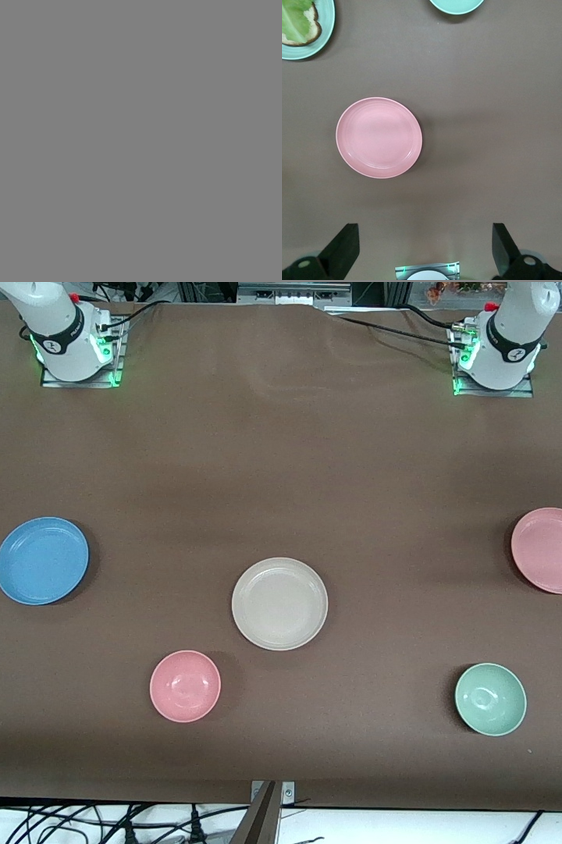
Input: Determine whether the spot at (421, 8) or the pink plate seen at (379, 137) is closer to the camera.
Output: The spot at (421, 8).
Input: Which one is farther, camera-wise: the spot at (302, 267) or the spot at (502, 127)?
Output: The spot at (502, 127).
Input: how far between the spot at (421, 8) and the spot at (437, 103)
Roughly is fine.
Output: About 20cm.
Input: The spot at (437, 103) — depth? Roughly is fine.
Output: About 54cm.
